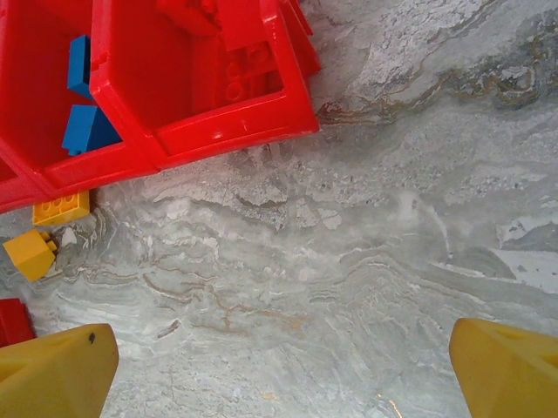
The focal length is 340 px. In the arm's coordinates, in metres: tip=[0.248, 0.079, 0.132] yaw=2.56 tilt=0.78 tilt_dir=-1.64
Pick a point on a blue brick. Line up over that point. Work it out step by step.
Blue brick: at (80, 47)
Spot straight below the gripper: (372, 308)
Gap right in the image ≈ -0.227 m
Gap up in the image ≈ 0.220 m
Image right, in the arm's axes = (cos(yaw), sin(yaw)) = (cos(2.56), sin(2.56)) = (-0.836, 0.549)
Image up, in the arm's axes = (-sin(yaw), cos(yaw)) = (-0.549, -0.836)
Move = gap right × image right + gap up × image up = -0.227 × (-0.836, 0.549) + 0.220 × (-0.549, -0.836) = (0.069, -0.309) m
New position = tip + move = (0.248, 0.079) + (0.069, -0.309) = (0.317, -0.230) m
Length of the move = √(0.069² + (-0.309)²) = 0.317 m
Lined up already (within 0.02 m)? 0.317 ≥ 0.02, so no
